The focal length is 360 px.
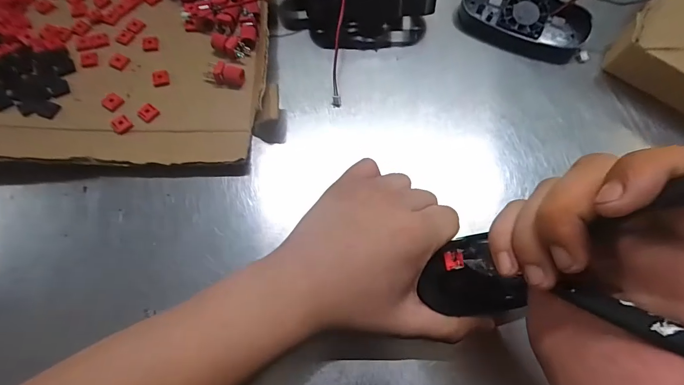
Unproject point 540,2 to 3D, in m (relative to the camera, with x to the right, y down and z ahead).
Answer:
(0.182, -0.174, 0.331)

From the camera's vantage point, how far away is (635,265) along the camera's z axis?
0.479 ft

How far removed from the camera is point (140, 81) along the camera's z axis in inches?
12.47

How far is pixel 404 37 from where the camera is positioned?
0.36 meters

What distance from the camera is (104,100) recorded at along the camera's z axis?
0.30 m

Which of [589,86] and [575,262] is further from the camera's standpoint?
[589,86]

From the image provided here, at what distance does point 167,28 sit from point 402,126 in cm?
23.9

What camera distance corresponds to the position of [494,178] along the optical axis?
27.5 cm

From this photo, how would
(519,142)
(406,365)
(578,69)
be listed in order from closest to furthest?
(406,365) → (519,142) → (578,69)

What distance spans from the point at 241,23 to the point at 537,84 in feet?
0.90

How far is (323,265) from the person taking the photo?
0.21 meters

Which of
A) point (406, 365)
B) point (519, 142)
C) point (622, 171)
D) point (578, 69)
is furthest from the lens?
point (578, 69)

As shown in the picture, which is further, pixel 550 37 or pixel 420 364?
pixel 550 37

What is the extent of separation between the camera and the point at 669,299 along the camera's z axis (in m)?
0.14

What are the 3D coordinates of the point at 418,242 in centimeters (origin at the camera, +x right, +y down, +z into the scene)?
(4.5, 3.0, 21.5)

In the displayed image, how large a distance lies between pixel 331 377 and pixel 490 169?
0.19 metres

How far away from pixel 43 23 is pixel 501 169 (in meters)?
0.43

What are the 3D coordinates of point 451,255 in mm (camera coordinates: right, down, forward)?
(72, 41, 237)

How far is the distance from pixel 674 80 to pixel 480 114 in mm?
151

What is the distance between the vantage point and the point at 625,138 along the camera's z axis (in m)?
0.30

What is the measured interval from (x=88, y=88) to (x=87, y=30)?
0.07m

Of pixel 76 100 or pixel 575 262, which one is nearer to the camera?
pixel 575 262

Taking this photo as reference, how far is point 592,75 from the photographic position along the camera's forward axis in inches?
12.90
